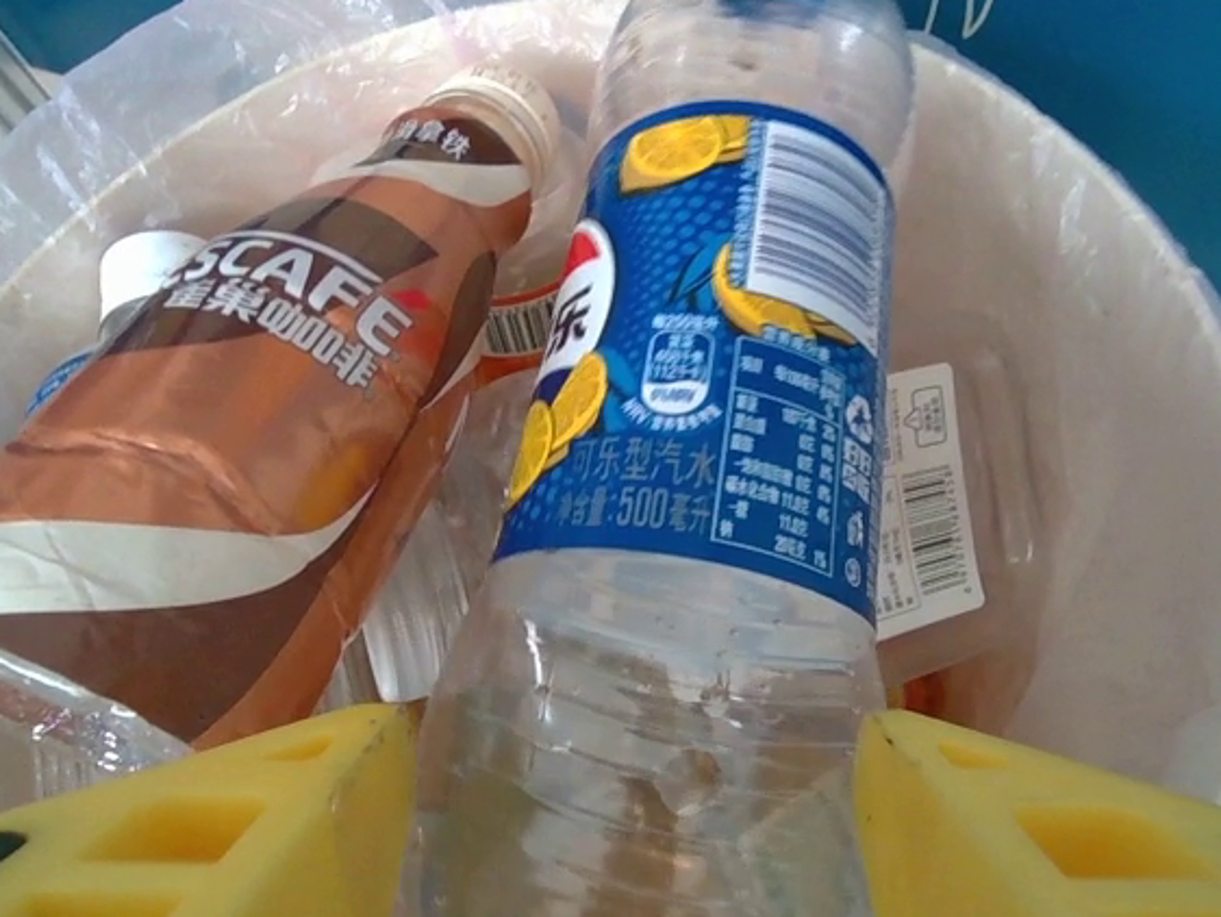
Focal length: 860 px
To centre the white cap at 135,266 in a zoomed-in view, which direction should the view window pan, right or left?
Answer: left
Which side of the frame, left or right, would you cut away to lose the white cap at 135,266 while keeping the plastic bottle at 657,685?
Answer: left
